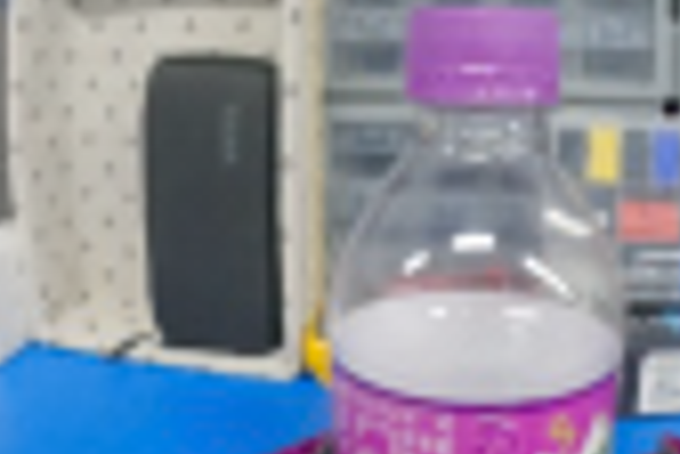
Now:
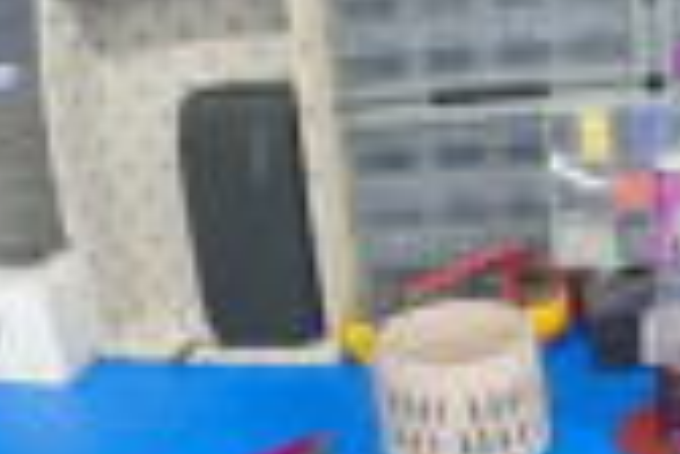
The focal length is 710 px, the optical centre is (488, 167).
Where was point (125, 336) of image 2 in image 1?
[63, 321]
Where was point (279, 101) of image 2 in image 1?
[259, 77]
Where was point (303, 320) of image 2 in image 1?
[258, 326]
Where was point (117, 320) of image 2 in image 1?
[57, 303]
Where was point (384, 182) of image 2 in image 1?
[367, 185]
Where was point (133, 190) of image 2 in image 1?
[92, 164]
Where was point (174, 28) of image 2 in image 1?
out of view
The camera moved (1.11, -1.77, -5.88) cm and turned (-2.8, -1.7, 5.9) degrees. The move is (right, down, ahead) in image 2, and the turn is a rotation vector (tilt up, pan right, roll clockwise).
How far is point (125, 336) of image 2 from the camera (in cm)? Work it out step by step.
In image 1: (63, 321)
Lens distortion: too large to triangulate
Depth ≈ 59.1 cm
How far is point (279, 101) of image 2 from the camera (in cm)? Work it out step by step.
In image 1: (259, 77)
Lens distortion: too large to triangulate
Depth ≈ 51.9 cm
